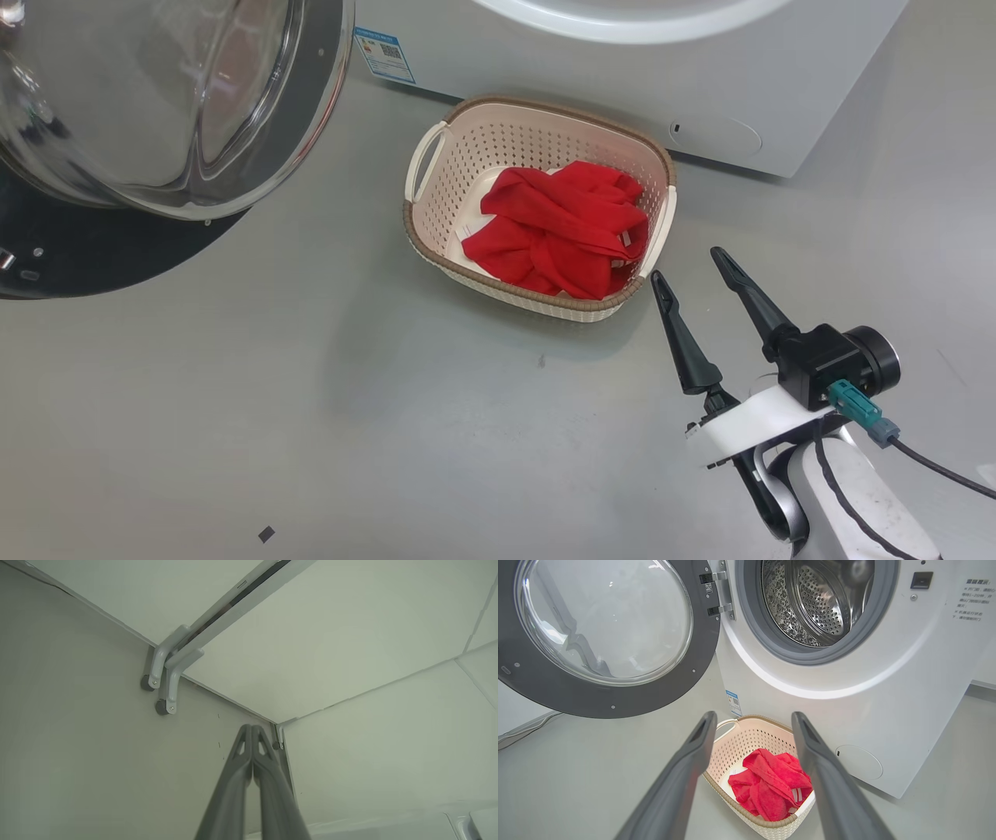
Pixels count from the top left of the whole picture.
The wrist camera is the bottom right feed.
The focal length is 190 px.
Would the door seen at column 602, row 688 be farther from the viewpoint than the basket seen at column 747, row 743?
nope
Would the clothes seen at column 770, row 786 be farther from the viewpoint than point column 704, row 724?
yep
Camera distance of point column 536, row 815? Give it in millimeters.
Approximately 568mm.
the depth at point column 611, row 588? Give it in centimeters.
I'd estimate 32.8cm.
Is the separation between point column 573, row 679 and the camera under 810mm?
yep
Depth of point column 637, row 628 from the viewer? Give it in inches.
14.4in, roughly.
